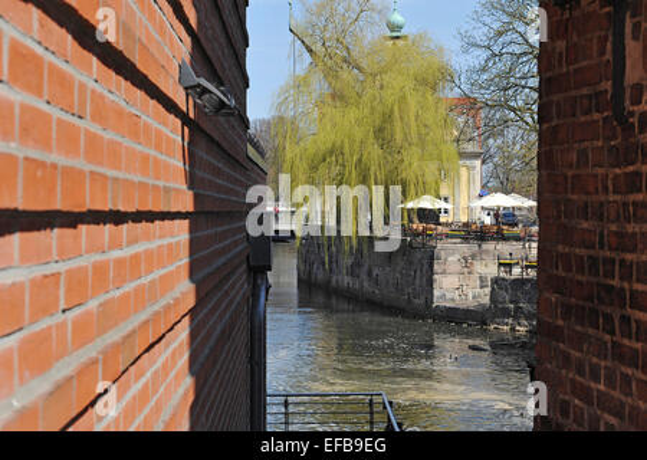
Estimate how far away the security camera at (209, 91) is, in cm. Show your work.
Edges: (180, 62), (233, 115)
Real span ≈ 30.6 cm
Span in pixels = √((233 - 180)² + (115 - 62)²) = 75 px
Focal length ≈ 890 px
Distance from the camera = focal length · real span / span in pixels = 890 · 30.6 / 75 = 363.1 cm
